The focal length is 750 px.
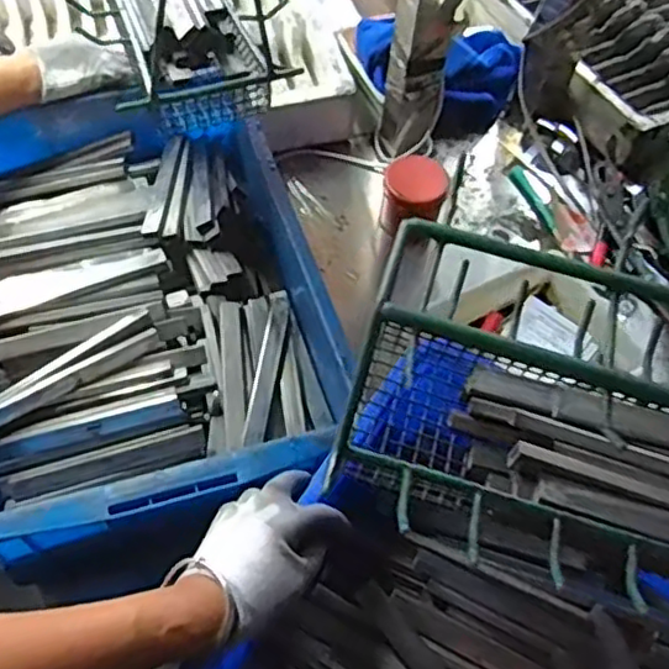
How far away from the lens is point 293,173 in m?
0.993

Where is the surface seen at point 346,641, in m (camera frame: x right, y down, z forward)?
(0.008, 0.231, 0.577)

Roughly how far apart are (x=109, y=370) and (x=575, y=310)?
52.1 cm

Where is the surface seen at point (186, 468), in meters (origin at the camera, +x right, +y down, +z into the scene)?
(-0.120, 0.108, 0.607)

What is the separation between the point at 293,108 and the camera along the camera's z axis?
94.8cm

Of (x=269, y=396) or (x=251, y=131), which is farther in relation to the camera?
(x=251, y=131)

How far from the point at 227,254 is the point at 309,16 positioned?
435mm

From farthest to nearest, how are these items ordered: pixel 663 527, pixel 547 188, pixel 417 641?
pixel 547 188 > pixel 417 641 > pixel 663 527

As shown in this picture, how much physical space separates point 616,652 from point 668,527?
17.3 centimetres

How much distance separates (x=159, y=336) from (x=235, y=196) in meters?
0.174

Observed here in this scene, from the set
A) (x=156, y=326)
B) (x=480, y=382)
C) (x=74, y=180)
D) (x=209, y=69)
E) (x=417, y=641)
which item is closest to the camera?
(x=480, y=382)

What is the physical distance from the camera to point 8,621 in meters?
0.424

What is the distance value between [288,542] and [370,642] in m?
0.121

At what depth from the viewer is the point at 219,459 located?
2.003 feet

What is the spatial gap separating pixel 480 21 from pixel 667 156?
35.6 centimetres

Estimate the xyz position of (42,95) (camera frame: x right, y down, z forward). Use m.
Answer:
(-0.319, -0.261, 0.795)

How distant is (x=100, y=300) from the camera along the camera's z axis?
74.7 cm

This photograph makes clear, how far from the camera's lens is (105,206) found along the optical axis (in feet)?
2.660

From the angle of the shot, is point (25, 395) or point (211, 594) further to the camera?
point (25, 395)

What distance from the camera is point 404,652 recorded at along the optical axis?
0.571 metres

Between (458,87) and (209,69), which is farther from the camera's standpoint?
(458,87)

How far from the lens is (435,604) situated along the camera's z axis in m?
0.598

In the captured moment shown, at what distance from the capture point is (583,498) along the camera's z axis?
1.425 feet
